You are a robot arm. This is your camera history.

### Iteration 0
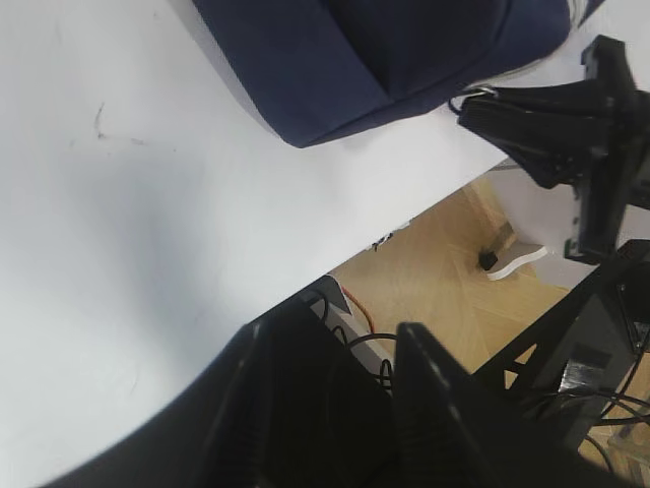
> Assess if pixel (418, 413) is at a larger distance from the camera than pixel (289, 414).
no
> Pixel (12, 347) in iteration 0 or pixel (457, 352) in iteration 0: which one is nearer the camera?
pixel (12, 347) in iteration 0
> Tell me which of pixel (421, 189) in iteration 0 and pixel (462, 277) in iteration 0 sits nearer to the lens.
pixel (421, 189) in iteration 0

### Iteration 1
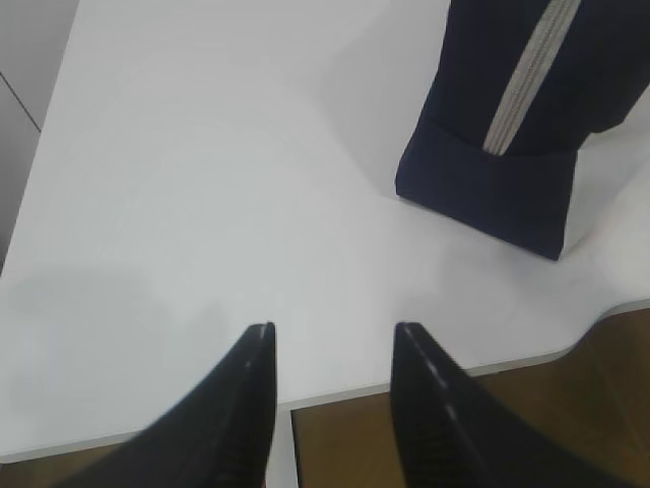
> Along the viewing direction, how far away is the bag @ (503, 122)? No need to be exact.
~0.32 metres
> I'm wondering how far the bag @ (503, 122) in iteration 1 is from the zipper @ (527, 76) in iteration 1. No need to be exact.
~0.03 metres
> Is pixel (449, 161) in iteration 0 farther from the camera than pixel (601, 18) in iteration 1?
yes
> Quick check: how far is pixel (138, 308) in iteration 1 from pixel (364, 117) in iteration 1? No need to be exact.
~0.27 metres
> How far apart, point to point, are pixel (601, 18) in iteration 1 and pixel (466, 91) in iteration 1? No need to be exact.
~0.09 metres
